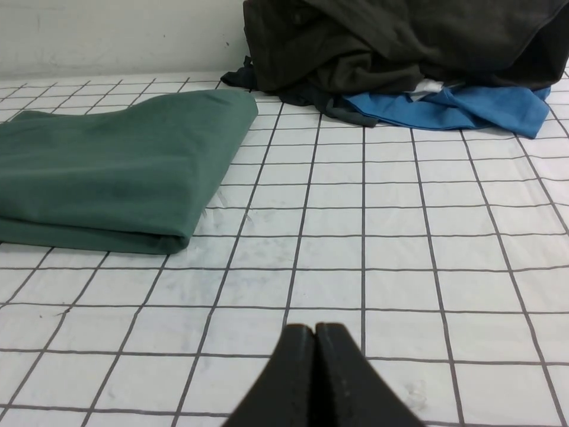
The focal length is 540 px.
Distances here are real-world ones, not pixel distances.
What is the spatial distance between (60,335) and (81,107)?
0.425 meters

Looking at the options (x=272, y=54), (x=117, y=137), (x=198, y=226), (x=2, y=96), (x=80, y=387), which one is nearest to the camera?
(x=80, y=387)

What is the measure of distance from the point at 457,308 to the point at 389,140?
0.250 m

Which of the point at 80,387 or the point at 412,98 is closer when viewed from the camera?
the point at 80,387

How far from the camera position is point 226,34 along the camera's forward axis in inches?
29.17

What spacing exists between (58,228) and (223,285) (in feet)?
0.495

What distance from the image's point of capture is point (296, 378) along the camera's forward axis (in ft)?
0.292

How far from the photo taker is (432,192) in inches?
17.95

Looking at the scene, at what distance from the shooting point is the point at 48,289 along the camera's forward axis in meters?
0.387

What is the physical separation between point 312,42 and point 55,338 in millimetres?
423

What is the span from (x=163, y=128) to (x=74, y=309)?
21.6 cm

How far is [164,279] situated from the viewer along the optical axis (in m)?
0.385

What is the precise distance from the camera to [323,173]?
19.63 inches

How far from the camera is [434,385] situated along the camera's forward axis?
0.288m

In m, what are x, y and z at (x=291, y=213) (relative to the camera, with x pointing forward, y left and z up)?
(0.446, -0.006, 0.000)

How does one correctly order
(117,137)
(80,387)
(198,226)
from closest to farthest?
(80,387)
(198,226)
(117,137)

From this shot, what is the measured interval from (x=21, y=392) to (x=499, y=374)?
0.268m

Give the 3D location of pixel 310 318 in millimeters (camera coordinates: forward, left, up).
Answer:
(339, -17, -66)

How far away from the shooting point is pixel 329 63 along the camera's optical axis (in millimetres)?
614

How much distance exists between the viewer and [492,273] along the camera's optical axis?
36.2 cm

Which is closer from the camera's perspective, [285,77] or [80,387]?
[80,387]

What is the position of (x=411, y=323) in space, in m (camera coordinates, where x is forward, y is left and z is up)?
(0.329, -0.078, -0.068)

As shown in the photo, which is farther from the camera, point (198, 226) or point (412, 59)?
point (412, 59)
